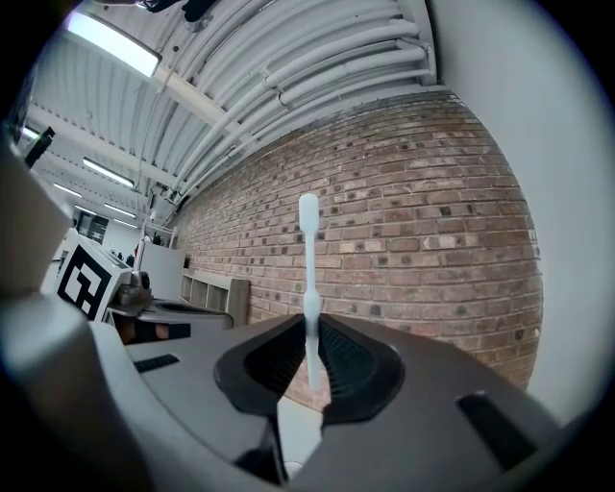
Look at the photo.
depth from camera for the surface at (185, 174)
I need it in cm. Roughly is fine. 155
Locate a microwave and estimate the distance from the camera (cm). No microwave visible
Depth reading at the white toothbrush in cm? Roughly is fine. 11
I want to know how far the surface at (404, 216) is from the camera. I need it in cm. Roughly is fine. 49
